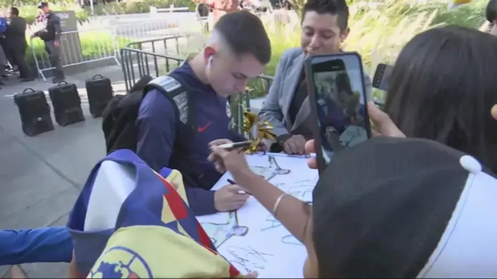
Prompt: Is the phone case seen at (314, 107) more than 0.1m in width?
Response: no

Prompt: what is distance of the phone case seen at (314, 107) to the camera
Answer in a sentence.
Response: It's about 0.791m away.

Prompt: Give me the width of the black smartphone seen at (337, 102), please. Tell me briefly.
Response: Roughly 0.070m.

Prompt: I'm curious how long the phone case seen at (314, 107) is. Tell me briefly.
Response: Roughly 0.146m at its longest.

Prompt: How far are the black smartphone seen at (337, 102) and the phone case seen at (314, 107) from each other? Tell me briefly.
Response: approx 0.047m

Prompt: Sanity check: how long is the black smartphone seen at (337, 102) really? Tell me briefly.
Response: Roughly 0.144m.

